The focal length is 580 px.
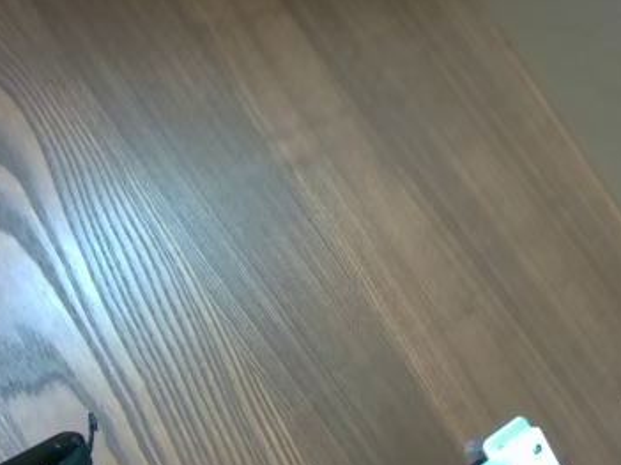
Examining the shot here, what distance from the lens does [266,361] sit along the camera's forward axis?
0.454 m

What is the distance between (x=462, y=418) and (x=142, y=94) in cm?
39.3

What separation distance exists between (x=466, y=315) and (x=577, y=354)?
140mm

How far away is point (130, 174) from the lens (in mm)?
475

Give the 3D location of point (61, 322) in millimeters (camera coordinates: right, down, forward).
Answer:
(-171, 63, 417)

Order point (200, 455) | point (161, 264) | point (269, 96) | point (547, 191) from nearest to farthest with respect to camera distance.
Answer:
point (200, 455) → point (161, 264) → point (269, 96) → point (547, 191)

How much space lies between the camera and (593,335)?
58.3 centimetres

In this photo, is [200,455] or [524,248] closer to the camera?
[200,455]

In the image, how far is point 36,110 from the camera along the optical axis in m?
0.470

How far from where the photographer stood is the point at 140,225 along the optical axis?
1.517 ft

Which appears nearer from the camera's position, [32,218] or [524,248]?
[32,218]

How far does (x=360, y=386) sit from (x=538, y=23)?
49.1 cm

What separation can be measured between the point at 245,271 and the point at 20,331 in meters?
0.162

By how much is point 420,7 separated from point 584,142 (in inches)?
10.24

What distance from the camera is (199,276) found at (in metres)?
0.462

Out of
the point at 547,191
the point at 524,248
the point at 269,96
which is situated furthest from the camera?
the point at 547,191

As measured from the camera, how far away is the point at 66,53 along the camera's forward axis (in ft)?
1.627

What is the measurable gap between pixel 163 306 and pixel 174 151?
13.4 centimetres

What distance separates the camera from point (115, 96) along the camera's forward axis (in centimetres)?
49.7

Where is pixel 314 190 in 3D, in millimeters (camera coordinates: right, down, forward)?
(5, -38, 530)

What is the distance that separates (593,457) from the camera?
1.720 feet

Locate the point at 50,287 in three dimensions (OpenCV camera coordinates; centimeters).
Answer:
(-18.0, 3.9, 42.4)

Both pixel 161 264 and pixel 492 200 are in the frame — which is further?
pixel 492 200
